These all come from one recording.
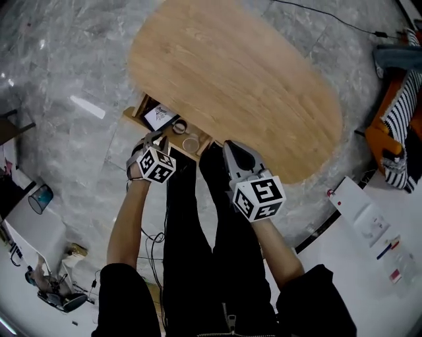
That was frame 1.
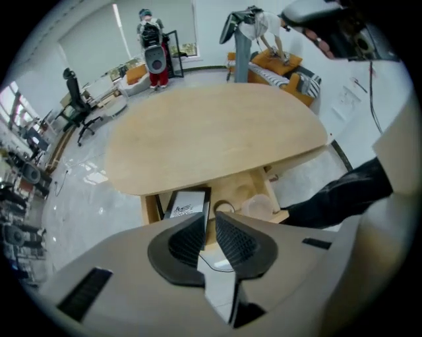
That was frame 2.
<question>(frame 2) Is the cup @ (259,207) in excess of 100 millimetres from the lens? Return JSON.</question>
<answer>{"value": true}</answer>
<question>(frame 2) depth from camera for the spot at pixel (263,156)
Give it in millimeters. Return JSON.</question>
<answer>{"value_mm": 228}</answer>
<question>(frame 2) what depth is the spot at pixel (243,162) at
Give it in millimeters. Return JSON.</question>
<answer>{"value_mm": 221}</answer>
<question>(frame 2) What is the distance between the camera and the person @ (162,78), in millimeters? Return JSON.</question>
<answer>{"value_mm": 1349}</answer>
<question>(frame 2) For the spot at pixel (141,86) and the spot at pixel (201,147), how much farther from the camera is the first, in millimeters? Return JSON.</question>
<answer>{"value_mm": 1211}</answer>
